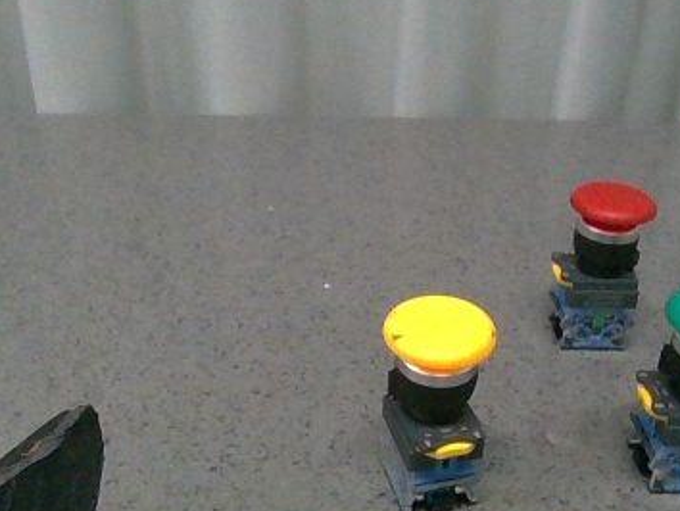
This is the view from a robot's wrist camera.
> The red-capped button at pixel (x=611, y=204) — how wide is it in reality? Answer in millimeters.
My estimate is 36 millimeters.
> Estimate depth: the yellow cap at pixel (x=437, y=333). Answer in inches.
About 10.2 inches from the camera.
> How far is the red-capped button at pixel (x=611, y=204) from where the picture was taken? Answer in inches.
It's roughly 13.5 inches from the lens.
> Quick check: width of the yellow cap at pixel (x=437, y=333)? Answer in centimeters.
Around 3.7 centimeters across.
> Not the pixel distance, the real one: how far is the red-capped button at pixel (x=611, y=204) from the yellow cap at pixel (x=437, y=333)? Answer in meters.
The distance is about 0.134 meters.
